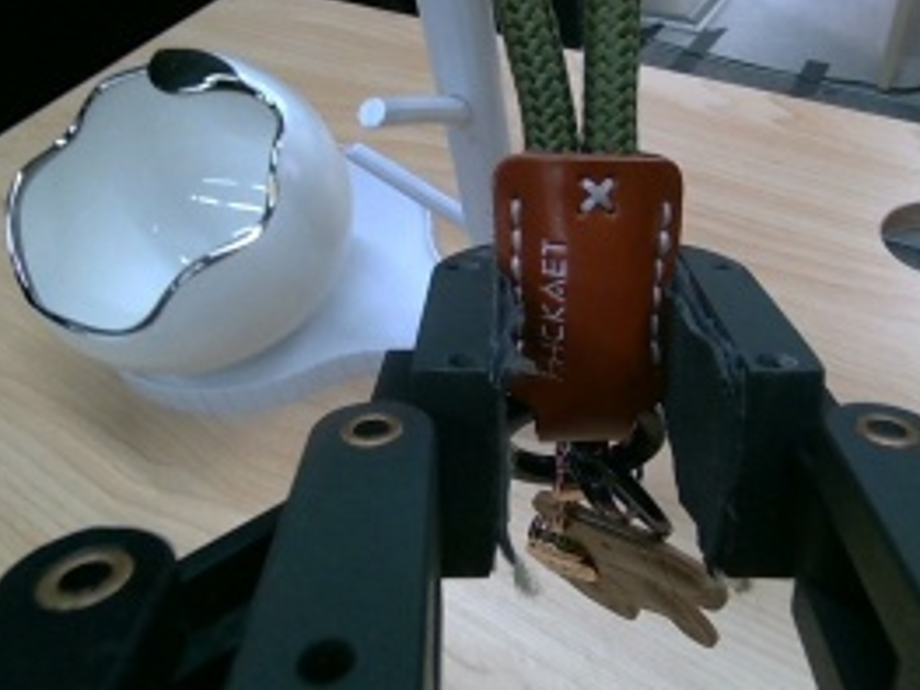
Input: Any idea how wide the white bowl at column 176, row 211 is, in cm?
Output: 12 cm.
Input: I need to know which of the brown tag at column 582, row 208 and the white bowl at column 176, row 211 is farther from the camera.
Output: The white bowl.
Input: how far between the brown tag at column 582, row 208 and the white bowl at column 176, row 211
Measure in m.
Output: 0.31 m.
